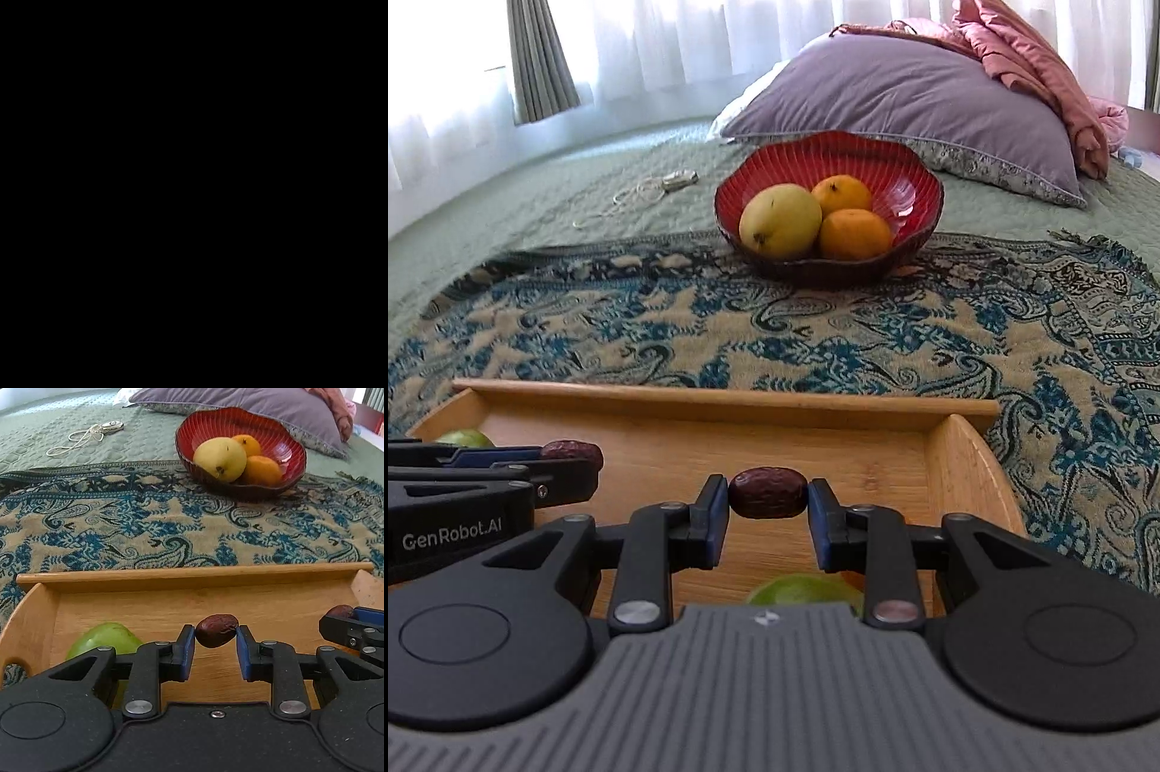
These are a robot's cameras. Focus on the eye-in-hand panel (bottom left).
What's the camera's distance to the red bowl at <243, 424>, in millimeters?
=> Measured from the camera, the red bowl at <243, 424> is 411 mm away.
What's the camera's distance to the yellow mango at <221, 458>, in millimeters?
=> Measured from the camera, the yellow mango at <221, 458> is 328 mm away.
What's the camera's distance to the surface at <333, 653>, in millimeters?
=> Measured from the camera, the surface at <333, 653> is 87 mm away.
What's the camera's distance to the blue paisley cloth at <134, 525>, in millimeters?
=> Measured from the camera, the blue paisley cloth at <134, 525> is 290 mm away.
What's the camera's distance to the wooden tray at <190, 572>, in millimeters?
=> Measured from the camera, the wooden tray at <190, 572> is 226 mm away.
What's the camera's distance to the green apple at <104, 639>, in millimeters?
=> Measured from the camera, the green apple at <104, 639> is 136 mm away.
